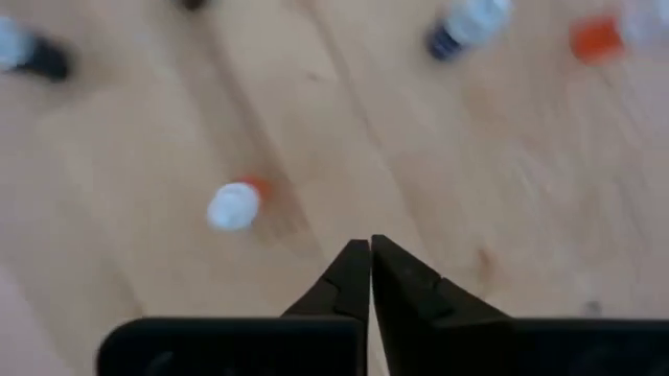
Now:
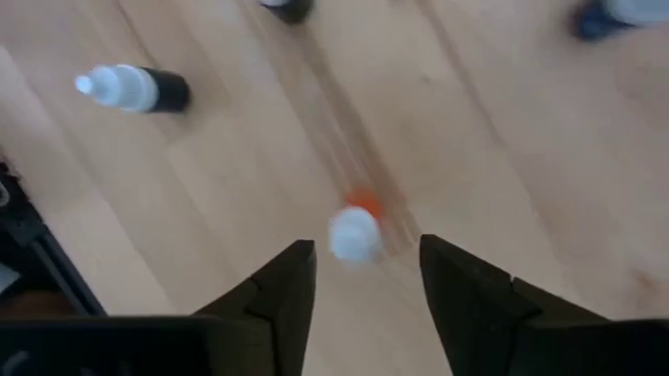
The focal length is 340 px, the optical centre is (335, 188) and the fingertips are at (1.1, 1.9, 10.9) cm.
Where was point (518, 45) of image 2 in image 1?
[390, 55]
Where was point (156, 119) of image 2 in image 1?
[31, 86]
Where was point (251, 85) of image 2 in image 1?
[144, 62]
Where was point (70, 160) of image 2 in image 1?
out of view
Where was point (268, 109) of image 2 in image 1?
[160, 88]
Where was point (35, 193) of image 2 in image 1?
out of view
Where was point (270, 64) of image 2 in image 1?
[165, 45]
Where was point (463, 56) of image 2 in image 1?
[345, 60]
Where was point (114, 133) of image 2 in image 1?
out of view
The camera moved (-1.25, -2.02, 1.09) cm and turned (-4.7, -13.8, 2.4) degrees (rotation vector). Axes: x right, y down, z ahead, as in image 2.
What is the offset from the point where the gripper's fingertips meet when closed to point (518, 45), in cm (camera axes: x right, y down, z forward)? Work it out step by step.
Same point in image 1: (390, 55)
Lens distortion: small
Corrected for the turn = (390, 55) rotated by (4.7, 13.8, -2.4) degrees = (476, 6)
Shift in x = 476 − 518 = -42 px
Pixels from centre = 476 − 335 = 141 px
Depth = (focal length × move right − pixels from centre × move ahead) / shift = (340 × (-1.25) − 141 × 1.09) / (-42) = (-425 − 153.69) / (-42) = -578.69 / (-42) = 13.8 cm
Right of the camera = (x − centre x) × depth / focal length = (518 − 335) × 13.8 / 340 = 7.4 cm
Down from the camera = (y − centre y) × depth / focal length = (45 − 188) × 13.8 / 340 = -5.8 cm
Offset = (right, down, depth) − fingertips = (7.4, -5.8, 13.8) − (1.1, 1.9, 10.9) = (6.3, -7.7, 2.9) cm
Between the fingers? no
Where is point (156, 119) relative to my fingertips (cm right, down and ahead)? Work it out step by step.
Same point in image 1: (31, 86)
Lens distortion: small
Corrected for the turn = (31, 86) rotated by (4.7, 13.8, -2.4) degrees = (145, 83)
Shift in y = 83 − 119 = -36 px
Pixels from centre = 83 − 188 = -105 px
Depth = (focal length × move down − pixels from centre × move ahead) / shift = (340 × (-2.02) − (-105) × 1.09) / (-36) = (-686.8 − (-114.45)) / (-36) = -572.35 / (-36) = 15.9 cm
Right of the camera = (x − centre x) × depth / focal length = (156 − 335) × 15.9 / 340 = -8.4 cm
Down from the camera = (y − centre y) × depth / focal length = (119 − 188) × 15.9 / 340 = -3.2 cm
Offset = (right, down, depth) − fingertips = (-8.4, -3.2, 15.9) − (1.1, 1.9, 10.9) = (-9.5, -5.1, 5.0) cm
Between the fingers? no
